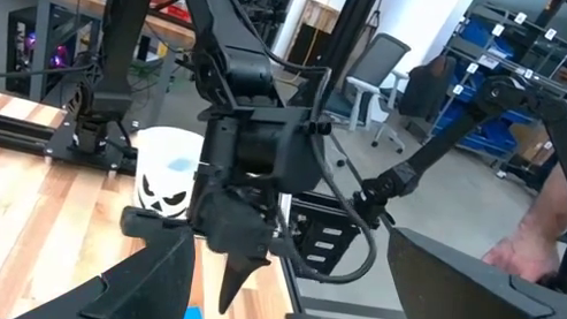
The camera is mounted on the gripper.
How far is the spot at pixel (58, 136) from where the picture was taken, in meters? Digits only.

0.657

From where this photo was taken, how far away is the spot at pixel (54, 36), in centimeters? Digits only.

193.5

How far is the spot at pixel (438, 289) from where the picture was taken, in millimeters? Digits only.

82

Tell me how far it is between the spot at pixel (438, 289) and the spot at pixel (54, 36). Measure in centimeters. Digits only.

233.8

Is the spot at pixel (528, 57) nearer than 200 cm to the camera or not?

No.

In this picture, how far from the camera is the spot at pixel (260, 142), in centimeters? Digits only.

33.3

